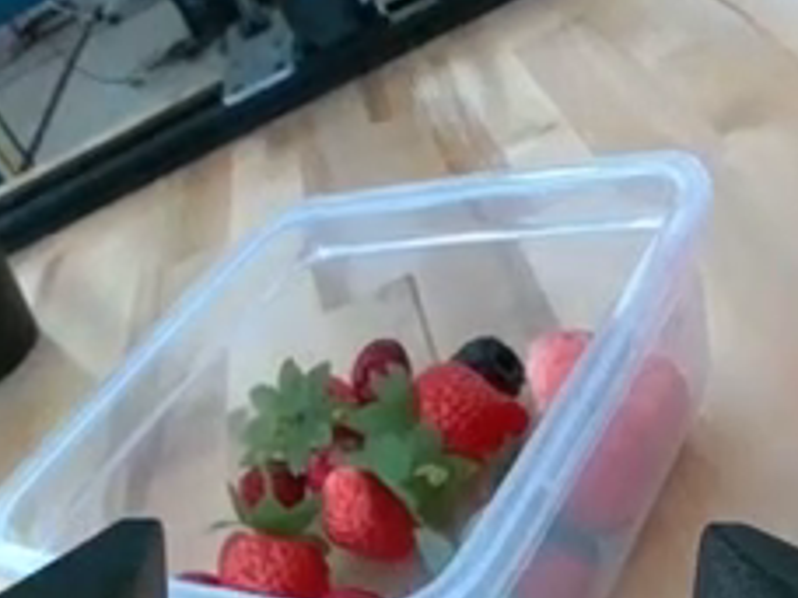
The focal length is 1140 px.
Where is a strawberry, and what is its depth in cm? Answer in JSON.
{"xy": [271, 564], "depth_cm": 29.6}
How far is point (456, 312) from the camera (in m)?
0.370
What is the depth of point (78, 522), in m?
0.339
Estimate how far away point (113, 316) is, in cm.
57.5
